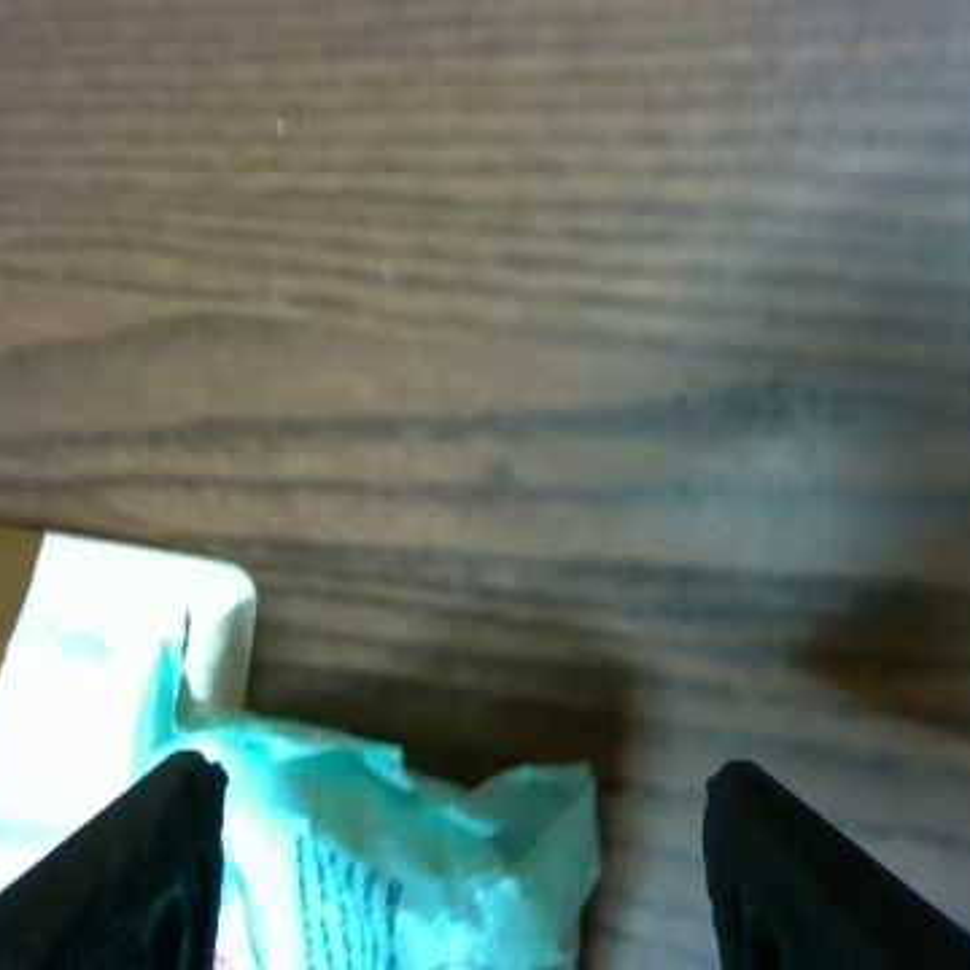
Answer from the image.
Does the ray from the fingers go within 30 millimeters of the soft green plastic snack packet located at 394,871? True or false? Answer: True.
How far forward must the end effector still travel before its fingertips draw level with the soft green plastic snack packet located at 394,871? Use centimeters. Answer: 0.5 centimeters or so.
